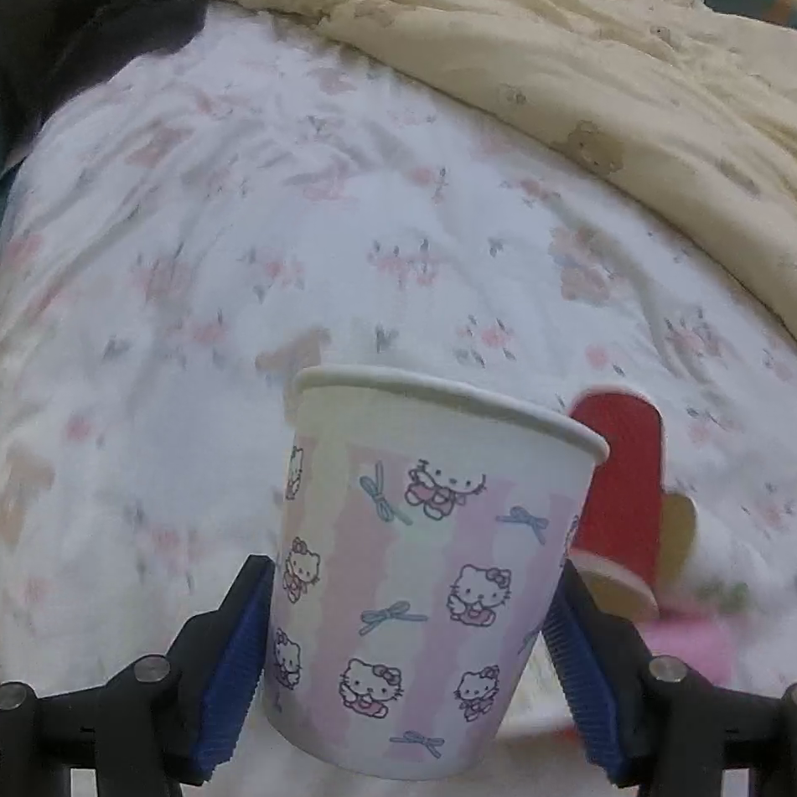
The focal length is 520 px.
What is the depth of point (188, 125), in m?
0.386
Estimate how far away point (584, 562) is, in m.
0.214
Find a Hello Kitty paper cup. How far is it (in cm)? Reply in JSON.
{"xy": [434, 501], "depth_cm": 7.7}
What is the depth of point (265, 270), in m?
0.341
